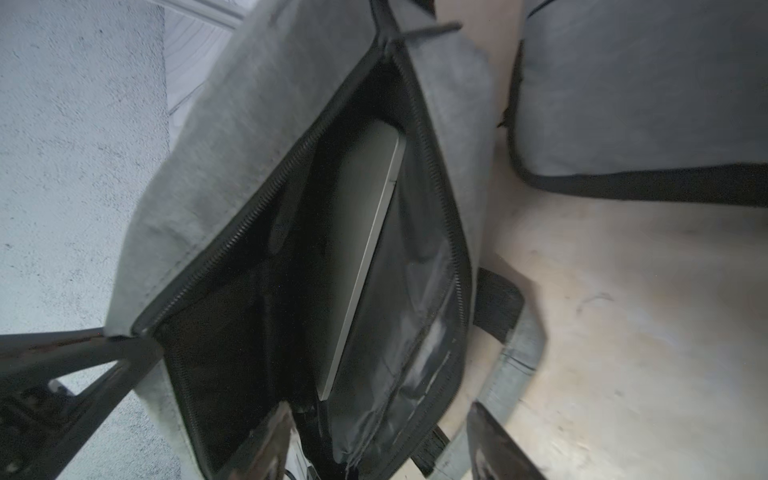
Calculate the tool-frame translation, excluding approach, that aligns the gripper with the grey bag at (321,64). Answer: 2.2 cm left, 10.0 cm up
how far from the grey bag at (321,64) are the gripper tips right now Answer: 11.4 cm
